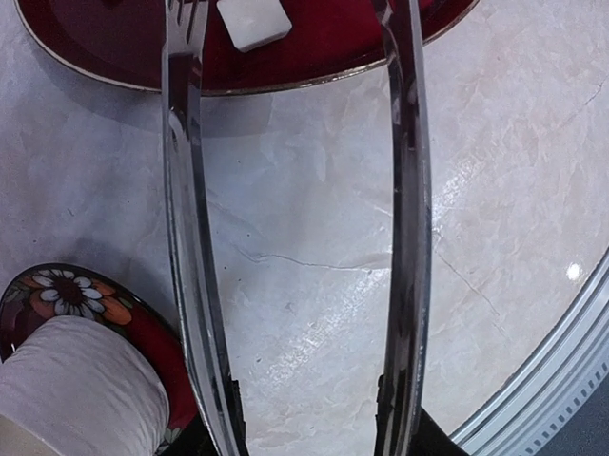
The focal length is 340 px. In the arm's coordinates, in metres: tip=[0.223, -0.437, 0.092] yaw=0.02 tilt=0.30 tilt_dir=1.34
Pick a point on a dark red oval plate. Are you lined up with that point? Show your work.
Dark red oval plate: at (108, 40)
Where the gripper would land: (296, 299)
Gap right in the picture ~ -0.096 m
Gap up in the picture ~ 0.144 m
Picture right, in the arm's axes = (cos(yaw), sin(yaw)) = (cos(0.02), sin(0.02)) = (1.000, 0.020)
Picture up, in the arm's axes = (-sin(yaw), cos(yaw)) = (-0.020, 1.000)
Move = gap right * picture right + gap up * picture up = -0.096 * (1.000, 0.020) + 0.144 * (-0.020, 1.000) = (-0.099, 0.142) m
Target = tip + move = (0.223, -0.437) + (-0.099, 0.142) = (0.124, -0.295) m
Distance to move = sqrt((-0.099)**2 + 0.142**2) = 0.173 m
Lined up (within 0.02 m)? 0.173 >= 0.02, so no
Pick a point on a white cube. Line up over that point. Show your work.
White cube: at (257, 23)
Where the gripper would land: (296, 299)
Gap right in the picture ~ -0.014 m
Gap up in the picture ~ 0.134 m
Picture right, in the arm's axes = (cos(yaw), sin(yaw)) = (cos(0.02), sin(0.02)) = (1.000, 0.020)
Picture up, in the arm's axes = (-sin(yaw), cos(yaw)) = (-0.020, 1.000)
Move = gap right * picture right + gap up * picture up = -0.014 * (1.000, 0.020) + 0.134 * (-0.020, 1.000) = (-0.017, 0.134) m
Target = tip + move = (0.223, -0.437) + (-0.017, 0.134) = (0.206, -0.303) m
Distance to move = sqrt((-0.017)**2 + 0.134**2) = 0.135 m
Lined up before the move (within 0.02 m)? 0.135 >= 0.02, so no
